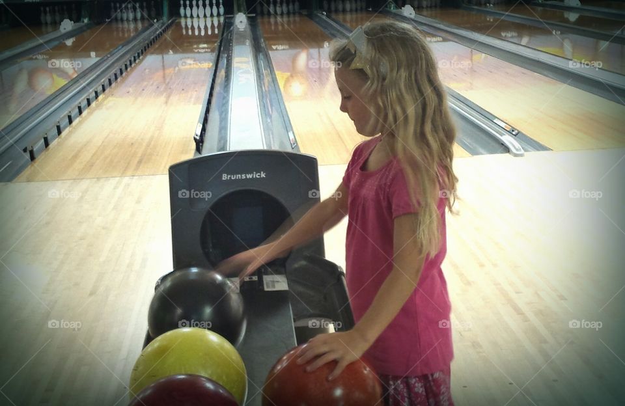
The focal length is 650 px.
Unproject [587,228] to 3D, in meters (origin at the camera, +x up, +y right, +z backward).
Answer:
(-0.10, 1.10, -2.60)

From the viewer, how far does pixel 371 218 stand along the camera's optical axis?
3.96 feet

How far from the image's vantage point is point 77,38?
7.98 meters

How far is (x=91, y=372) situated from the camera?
6.25 ft

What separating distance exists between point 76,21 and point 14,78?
13.2ft

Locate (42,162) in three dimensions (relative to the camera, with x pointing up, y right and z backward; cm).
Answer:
(22, -151, -363)

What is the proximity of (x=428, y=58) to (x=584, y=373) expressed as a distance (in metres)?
1.09

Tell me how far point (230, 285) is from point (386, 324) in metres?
0.58

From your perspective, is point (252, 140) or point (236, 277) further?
point (252, 140)

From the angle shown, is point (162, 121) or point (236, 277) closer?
point (236, 277)

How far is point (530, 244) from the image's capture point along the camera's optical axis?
8.22ft

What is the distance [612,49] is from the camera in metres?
5.48

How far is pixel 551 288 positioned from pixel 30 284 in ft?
6.04

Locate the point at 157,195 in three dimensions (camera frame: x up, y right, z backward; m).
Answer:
(0.04, -0.75, -3.15)

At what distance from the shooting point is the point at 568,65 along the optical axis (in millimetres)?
4918

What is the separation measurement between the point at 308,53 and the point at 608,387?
17.0ft

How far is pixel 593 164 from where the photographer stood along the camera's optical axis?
328 cm

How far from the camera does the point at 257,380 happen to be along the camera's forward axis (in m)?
1.47

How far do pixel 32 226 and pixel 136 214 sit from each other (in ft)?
1.44

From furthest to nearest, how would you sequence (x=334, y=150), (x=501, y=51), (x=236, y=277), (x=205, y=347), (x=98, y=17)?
(x=98, y=17)
(x=501, y=51)
(x=334, y=150)
(x=236, y=277)
(x=205, y=347)

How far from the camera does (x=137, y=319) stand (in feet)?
7.14

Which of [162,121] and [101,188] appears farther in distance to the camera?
[162,121]

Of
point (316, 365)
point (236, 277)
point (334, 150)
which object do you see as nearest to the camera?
point (316, 365)
